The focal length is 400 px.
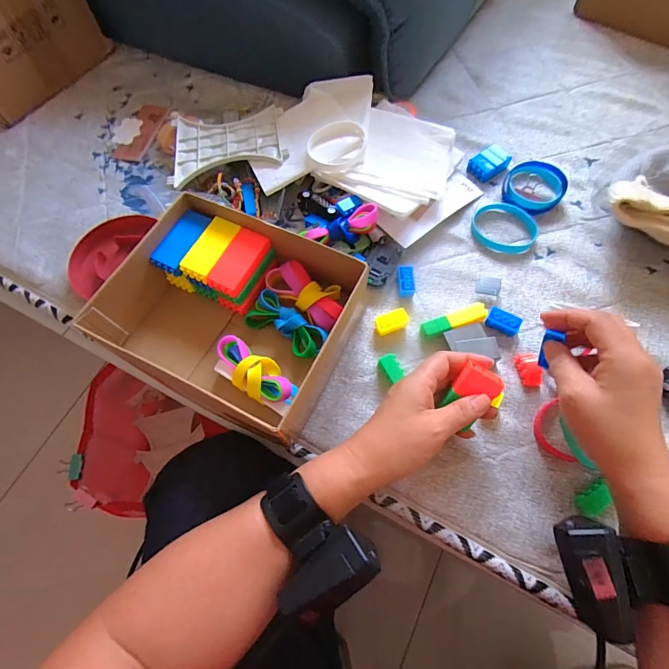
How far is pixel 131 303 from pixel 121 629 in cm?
27.0

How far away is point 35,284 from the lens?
18.21 inches

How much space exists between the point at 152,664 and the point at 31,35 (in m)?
0.754

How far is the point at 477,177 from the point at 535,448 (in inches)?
12.84

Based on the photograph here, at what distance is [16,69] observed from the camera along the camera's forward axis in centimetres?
55.0

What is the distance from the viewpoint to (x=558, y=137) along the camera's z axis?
514 millimetres

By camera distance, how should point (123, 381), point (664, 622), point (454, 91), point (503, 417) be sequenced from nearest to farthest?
point (664, 622)
point (503, 417)
point (454, 91)
point (123, 381)

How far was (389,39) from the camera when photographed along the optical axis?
0.477 meters

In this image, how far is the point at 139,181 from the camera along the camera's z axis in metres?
0.524

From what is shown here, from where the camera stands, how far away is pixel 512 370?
39.2cm

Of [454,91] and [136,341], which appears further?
[454,91]

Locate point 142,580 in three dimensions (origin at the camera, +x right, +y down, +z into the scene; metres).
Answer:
(-0.130, 0.166, 0.267)

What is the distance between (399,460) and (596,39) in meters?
0.694

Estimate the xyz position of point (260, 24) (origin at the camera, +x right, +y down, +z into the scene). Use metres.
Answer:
(-0.094, -0.393, 0.500)

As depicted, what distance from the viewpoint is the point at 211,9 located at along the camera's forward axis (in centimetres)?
52.8

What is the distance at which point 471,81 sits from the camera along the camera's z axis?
0.564 meters

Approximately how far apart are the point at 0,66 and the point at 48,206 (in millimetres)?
214

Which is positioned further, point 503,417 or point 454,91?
point 454,91

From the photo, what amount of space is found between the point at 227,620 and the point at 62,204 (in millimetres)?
514

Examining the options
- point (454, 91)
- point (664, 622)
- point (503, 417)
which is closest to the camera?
point (664, 622)

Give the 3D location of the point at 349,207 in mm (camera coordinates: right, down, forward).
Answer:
(17, -142, 440)

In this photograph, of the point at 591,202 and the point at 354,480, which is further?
the point at 591,202

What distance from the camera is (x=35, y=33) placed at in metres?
0.550
